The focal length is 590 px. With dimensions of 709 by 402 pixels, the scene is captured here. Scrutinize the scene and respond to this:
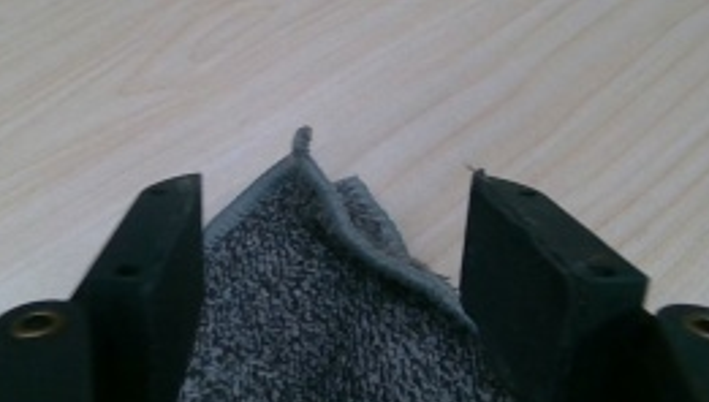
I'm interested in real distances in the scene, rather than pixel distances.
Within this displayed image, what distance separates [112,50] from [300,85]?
6.5 cm

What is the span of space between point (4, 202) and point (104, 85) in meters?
0.05

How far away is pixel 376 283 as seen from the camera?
0.519 feet

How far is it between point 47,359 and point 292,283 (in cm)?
9.8

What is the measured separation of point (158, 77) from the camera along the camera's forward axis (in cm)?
18.9

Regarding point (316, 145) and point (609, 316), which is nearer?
point (609, 316)

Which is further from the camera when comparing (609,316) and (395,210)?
(395,210)

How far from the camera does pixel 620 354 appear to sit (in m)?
0.08

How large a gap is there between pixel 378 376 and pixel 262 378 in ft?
0.09

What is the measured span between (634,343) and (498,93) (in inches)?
5.29

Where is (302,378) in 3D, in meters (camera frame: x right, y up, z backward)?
(-0.012, -0.041, -0.136)

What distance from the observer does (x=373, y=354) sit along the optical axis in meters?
0.14

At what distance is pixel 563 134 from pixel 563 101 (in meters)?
0.01

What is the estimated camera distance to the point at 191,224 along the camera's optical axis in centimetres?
8.9

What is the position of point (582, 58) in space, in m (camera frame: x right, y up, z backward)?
(0.077, 0.049, -0.211)

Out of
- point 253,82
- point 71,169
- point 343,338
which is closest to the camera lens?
point 343,338

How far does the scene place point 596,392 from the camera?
7.9 centimetres

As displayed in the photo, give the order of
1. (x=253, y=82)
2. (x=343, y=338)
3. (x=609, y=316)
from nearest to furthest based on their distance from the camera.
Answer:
(x=609, y=316), (x=343, y=338), (x=253, y=82)

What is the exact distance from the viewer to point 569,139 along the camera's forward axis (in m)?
0.19

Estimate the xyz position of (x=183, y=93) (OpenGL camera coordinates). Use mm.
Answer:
(-56, 35, -187)

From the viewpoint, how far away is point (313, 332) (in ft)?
0.47

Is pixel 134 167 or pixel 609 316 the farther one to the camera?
pixel 134 167

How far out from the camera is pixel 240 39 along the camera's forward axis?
199 millimetres
